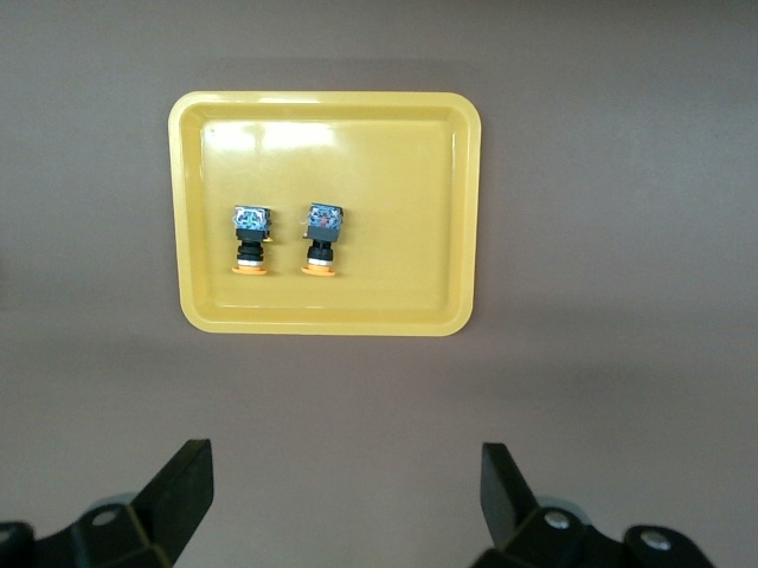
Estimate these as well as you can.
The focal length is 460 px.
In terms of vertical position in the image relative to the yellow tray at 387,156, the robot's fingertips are further down.
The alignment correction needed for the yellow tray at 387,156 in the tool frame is 21 millimeters right and 163 millimeters up.
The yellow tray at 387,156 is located 406 millimeters from the end effector's fingertips.
